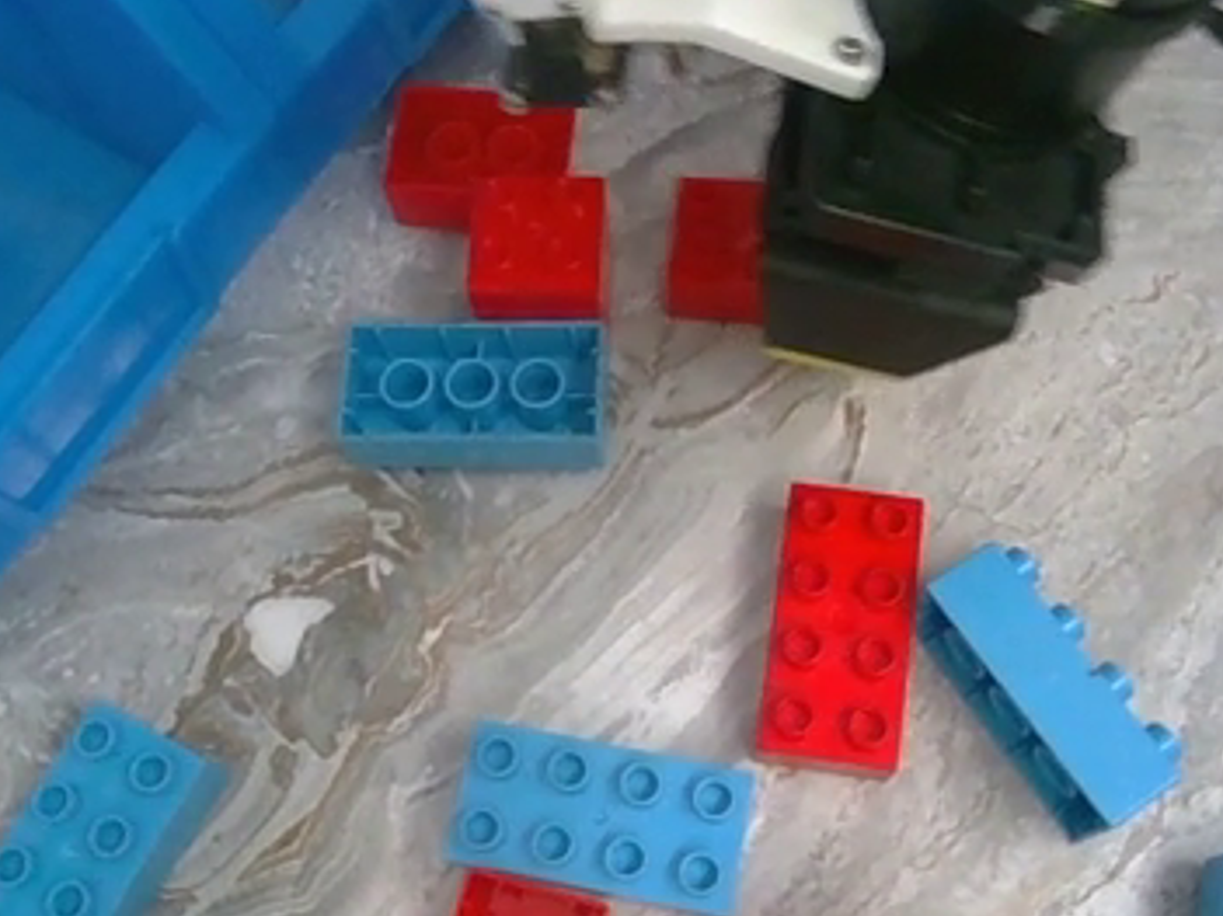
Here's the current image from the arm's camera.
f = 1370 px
<question>In this photo, which edge of the tilted blue brick @ 1047,687 faces toward the red eight-stud brick @ 844,628: right or left?</question>
<answer>left</answer>
<question>If my eyes are on the tilted blue brick @ 1047,687 and I'm where the camera is, should I glance left or right to spot the red eight-stud brick @ 844,628?</question>
<answer>left</answer>
